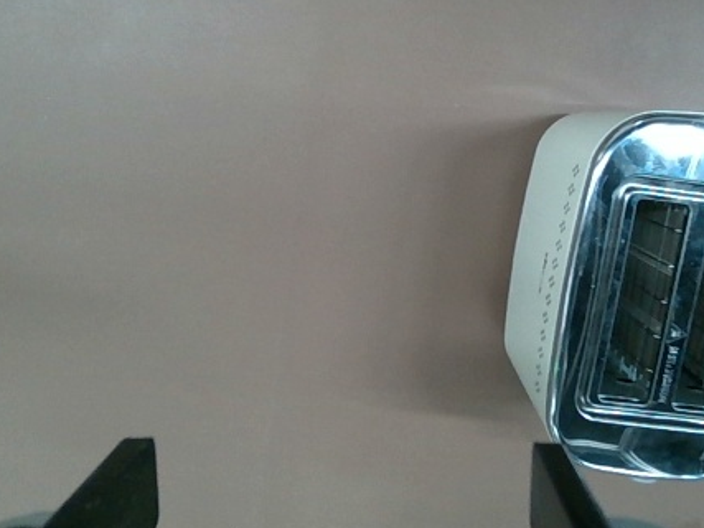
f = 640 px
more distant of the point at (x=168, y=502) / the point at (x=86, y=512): point at (x=168, y=502)
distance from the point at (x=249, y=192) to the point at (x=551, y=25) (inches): 12.1
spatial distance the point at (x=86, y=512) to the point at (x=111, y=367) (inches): 21.1
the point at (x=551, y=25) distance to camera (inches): 21.1
